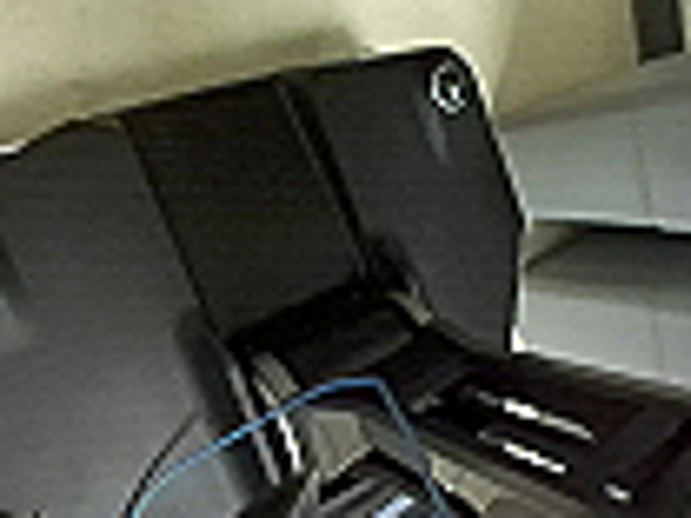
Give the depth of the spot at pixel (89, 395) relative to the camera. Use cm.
53.4
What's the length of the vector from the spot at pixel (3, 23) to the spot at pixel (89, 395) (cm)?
48.7
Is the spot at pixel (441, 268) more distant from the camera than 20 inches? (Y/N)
Y
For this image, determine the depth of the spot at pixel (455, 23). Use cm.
105.8
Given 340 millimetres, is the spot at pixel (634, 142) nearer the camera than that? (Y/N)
N
